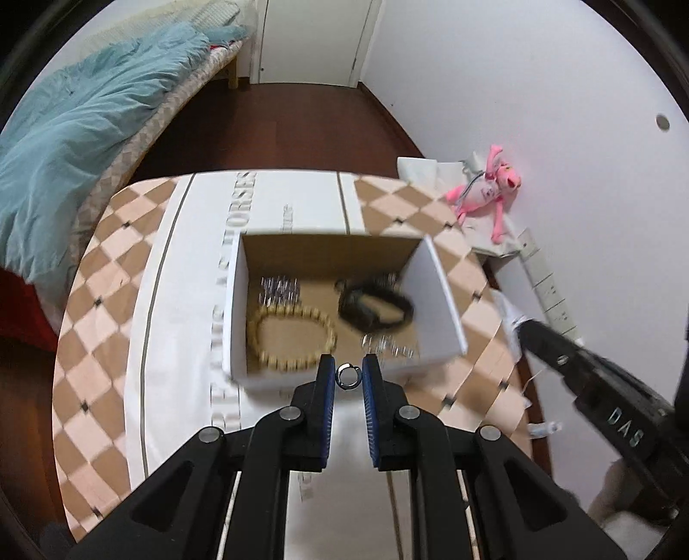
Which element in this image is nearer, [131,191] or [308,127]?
[131,191]

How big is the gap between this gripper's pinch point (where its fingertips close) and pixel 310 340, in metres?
0.116

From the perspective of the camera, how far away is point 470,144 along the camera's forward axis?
2.795ft

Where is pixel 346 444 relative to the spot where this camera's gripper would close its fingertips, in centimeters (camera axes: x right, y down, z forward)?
(0.1, 9.6, 7.1)

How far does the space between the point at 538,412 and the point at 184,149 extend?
1.852 m

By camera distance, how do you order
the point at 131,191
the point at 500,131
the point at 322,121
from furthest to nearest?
the point at 322,121, the point at 500,131, the point at 131,191

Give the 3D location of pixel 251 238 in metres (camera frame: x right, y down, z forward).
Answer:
(-0.080, -0.046, 0.211)

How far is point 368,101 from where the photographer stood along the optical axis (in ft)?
5.533

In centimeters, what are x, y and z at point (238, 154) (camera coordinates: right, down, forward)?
(-50.0, -64.8, 103.9)

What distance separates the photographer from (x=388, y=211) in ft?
1.165

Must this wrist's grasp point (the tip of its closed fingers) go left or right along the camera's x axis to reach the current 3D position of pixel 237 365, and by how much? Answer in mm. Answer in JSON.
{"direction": "left", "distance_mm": 78}

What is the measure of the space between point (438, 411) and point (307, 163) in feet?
3.702

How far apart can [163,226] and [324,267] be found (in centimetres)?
21.6

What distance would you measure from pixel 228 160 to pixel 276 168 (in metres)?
0.242

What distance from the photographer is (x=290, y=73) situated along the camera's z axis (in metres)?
1.582

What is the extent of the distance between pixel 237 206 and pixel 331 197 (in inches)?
5.01

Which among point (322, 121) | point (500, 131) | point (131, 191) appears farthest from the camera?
point (322, 121)

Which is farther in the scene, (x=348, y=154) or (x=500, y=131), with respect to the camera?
(x=348, y=154)

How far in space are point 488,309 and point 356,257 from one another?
19.0 cm

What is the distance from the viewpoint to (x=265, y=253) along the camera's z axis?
0.229 m

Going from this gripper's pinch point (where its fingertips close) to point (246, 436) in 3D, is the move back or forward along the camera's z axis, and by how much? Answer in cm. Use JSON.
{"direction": "back", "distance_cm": 6.4}

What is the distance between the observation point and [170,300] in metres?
0.228

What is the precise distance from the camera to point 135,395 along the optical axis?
175 millimetres

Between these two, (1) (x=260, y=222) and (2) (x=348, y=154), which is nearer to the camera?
(1) (x=260, y=222)

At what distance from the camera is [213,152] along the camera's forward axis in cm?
101.9

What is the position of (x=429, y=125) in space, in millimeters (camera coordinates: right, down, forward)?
(413, -834, 1078)

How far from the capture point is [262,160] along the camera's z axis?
3.414 feet
